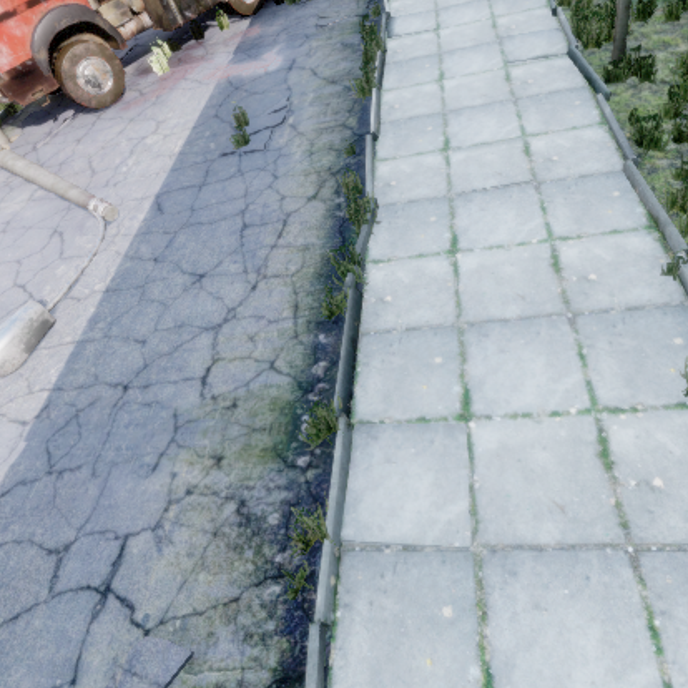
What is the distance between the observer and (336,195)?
6855 millimetres

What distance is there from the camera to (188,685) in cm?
393

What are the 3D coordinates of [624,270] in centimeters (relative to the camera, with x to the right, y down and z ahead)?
(268, -73, 495)

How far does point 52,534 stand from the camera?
493 cm

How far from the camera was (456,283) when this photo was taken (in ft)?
17.7

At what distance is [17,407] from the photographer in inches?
236

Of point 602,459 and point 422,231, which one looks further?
point 422,231

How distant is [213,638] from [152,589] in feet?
2.22

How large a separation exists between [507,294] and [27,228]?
751 centimetres

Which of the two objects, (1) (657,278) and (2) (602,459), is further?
(1) (657,278)

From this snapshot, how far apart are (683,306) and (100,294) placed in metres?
6.50

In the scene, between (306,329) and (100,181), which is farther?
(100,181)

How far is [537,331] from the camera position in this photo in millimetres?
4809

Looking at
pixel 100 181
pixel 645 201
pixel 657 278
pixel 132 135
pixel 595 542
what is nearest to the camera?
pixel 595 542

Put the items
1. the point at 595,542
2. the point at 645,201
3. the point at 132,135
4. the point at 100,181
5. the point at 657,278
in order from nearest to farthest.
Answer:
the point at 595,542 → the point at 657,278 → the point at 645,201 → the point at 100,181 → the point at 132,135

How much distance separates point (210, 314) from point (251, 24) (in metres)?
9.33

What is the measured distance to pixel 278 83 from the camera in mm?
9432

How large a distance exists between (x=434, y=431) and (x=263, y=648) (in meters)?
1.95

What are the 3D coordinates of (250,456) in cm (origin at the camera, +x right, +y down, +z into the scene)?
(-81, 95, 485)

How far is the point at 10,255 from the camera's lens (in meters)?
8.04

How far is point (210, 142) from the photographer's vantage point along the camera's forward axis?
28.5ft

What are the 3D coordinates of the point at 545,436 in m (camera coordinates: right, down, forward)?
(1.59, 0.69, 4.24)

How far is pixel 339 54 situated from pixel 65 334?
7030 millimetres
